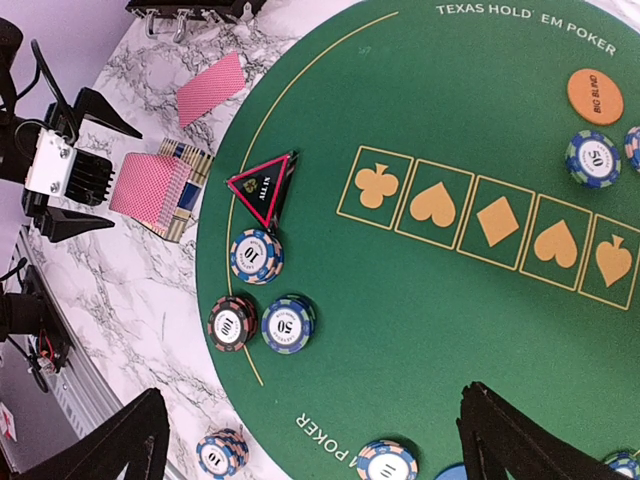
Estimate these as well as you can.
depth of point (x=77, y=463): 0.050 m
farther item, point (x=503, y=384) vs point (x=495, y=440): Point (x=503, y=384)
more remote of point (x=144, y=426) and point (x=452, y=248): Point (x=452, y=248)
